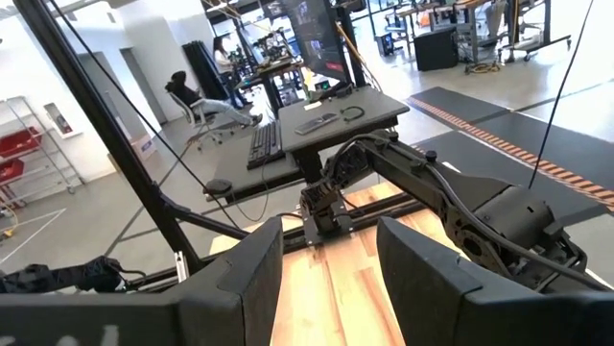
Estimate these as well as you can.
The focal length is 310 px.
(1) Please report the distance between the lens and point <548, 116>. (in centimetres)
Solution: approximately 273.4 cm
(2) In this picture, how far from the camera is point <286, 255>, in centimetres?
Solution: approximately 79.7 cm
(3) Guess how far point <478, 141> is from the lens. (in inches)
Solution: approximately 106.7 in
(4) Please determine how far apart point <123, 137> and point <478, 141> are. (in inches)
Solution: approximately 110.9 in
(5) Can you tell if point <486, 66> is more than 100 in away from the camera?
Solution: yes
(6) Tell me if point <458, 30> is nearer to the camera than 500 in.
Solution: yes
